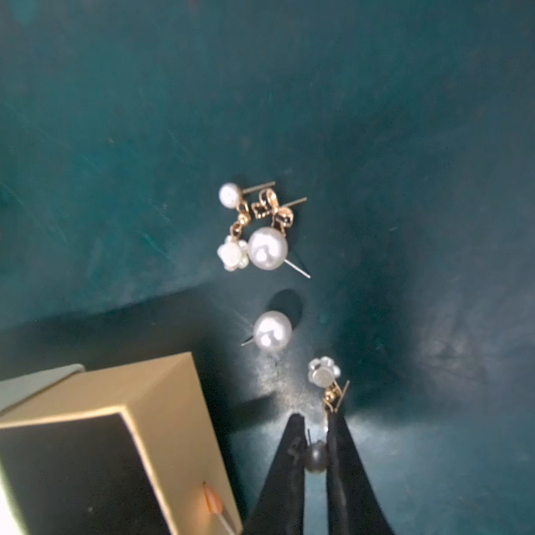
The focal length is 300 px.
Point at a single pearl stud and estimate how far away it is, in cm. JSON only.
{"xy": [272, 330], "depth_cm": 12.9}
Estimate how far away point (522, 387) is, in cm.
12.5
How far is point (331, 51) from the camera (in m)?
0.130
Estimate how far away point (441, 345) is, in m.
0.129
